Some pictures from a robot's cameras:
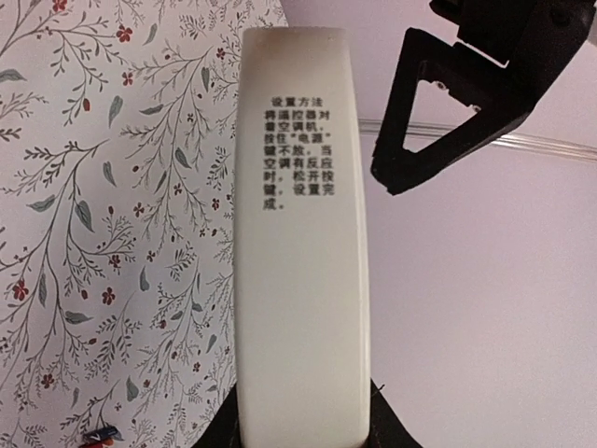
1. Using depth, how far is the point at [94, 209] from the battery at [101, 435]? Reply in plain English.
I get 9.3 inches.
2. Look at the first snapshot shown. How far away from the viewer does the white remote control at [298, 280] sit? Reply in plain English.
2.5 inches.
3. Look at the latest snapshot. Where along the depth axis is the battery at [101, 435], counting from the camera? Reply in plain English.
About 9.3 inches.
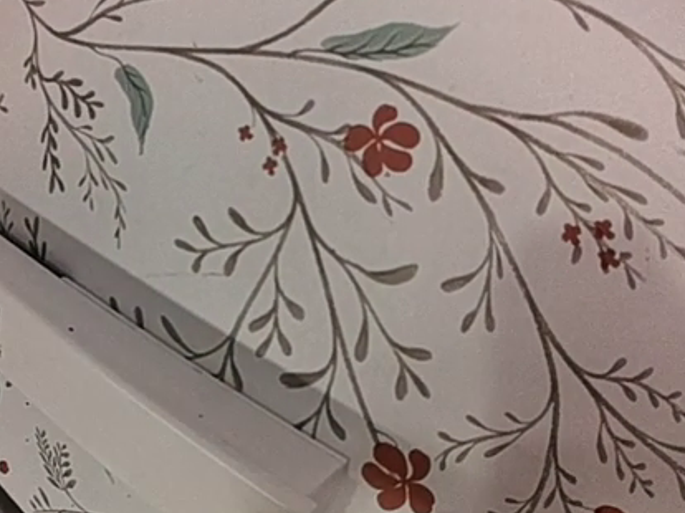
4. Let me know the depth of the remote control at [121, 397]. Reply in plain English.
About 4.6 inches.
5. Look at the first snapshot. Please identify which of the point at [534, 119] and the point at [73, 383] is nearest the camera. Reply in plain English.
The point at [73, 383] is closer to the camera.
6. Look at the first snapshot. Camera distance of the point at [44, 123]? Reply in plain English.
The depth is 7.3 inches.
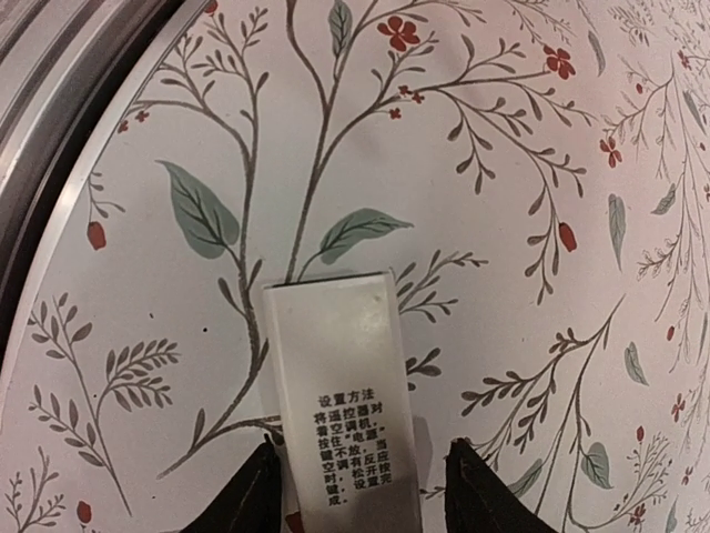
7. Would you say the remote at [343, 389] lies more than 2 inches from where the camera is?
Yes
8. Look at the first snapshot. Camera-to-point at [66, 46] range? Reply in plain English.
Around 7.3 inches.
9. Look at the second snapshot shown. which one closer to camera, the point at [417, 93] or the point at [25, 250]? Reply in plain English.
The closer one is the point at [417, 93].
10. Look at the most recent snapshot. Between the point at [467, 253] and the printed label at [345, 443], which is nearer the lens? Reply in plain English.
That would be the printed label at [345, 443].
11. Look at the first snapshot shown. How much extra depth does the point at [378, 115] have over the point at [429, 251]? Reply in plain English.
The point at [378, 115] sits 5.9 inches further back.
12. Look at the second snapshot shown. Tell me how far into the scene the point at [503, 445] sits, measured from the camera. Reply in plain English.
4.3 inches from the camera.
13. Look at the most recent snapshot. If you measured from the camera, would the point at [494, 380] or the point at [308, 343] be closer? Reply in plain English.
The point at [308, 343] is closest.
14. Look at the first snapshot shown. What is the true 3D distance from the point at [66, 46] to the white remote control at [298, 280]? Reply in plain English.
10.8 inches or so.
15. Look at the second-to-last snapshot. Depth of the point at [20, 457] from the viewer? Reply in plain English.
Close to 7.2 inches.
